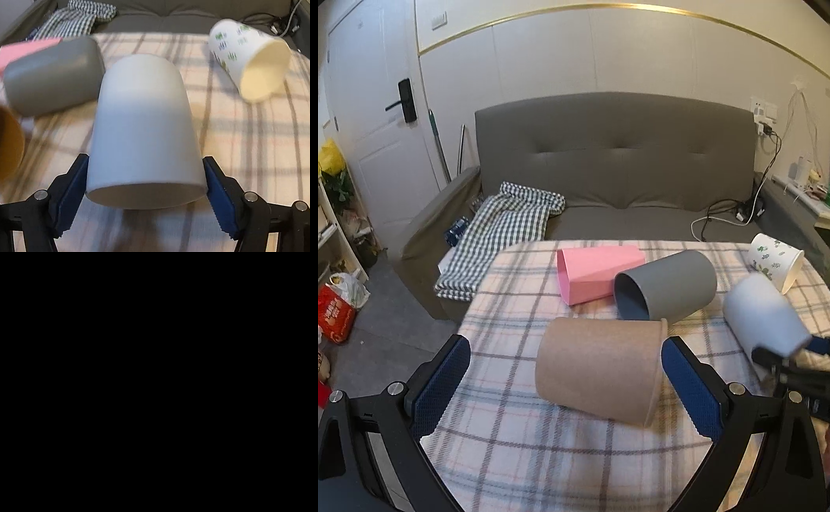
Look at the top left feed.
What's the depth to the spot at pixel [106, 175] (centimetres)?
8.1 cm.

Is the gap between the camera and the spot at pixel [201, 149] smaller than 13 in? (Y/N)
Y.

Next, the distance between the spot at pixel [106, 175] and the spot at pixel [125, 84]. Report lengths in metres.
0.057 m.

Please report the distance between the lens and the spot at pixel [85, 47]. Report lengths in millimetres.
153 mm.

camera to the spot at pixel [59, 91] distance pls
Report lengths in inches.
6.3 in.

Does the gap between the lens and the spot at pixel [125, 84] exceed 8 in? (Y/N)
N.

